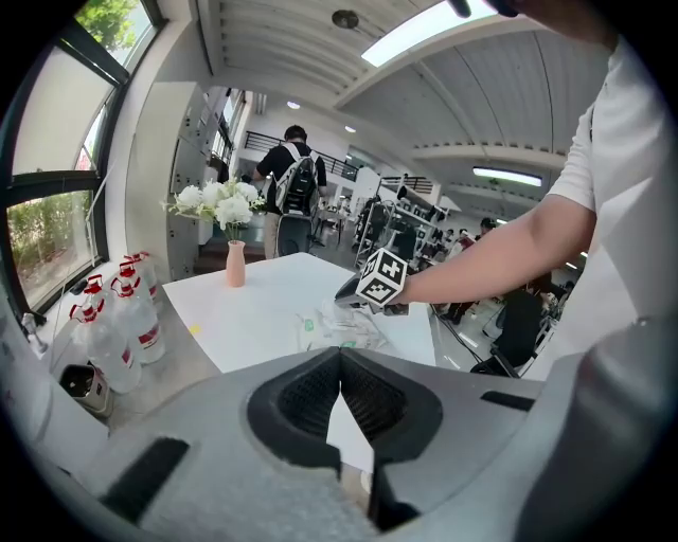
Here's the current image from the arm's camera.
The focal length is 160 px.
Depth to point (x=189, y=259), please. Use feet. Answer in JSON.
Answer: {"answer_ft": 4.5}
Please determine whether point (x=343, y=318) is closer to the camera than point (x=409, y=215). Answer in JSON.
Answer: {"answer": true}
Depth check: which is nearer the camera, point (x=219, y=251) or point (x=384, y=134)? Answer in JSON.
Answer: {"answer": "point (x=219, y=251)"}
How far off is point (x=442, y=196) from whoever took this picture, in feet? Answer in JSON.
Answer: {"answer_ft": 13.0}
